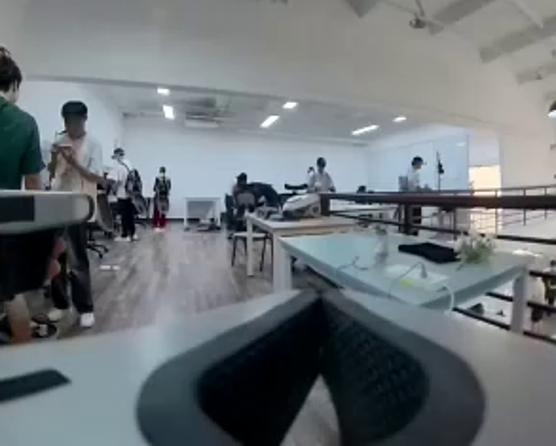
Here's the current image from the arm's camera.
Question: How do the surface at x=196, y=217 and the distant table seen at x=380, y=260 compare, which is closer to the camera? Tell me briefly.
Answer: The distant table seen at x=380, y=260, I think.

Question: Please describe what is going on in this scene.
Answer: Several people are standing or sitting around a bright, open room with white walls and a wood-look floor. There are tables with various items on them, and a railing runs along the right side. Dark gripper fingers are visible in the foreground.

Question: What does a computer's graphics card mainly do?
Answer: It processes and produces the images shown on the screen.

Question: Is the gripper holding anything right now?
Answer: No, there is nothing visible between the gripper's fingers.

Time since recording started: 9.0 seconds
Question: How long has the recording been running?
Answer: 9.0 seconds

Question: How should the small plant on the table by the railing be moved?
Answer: Gently, supported from its base.

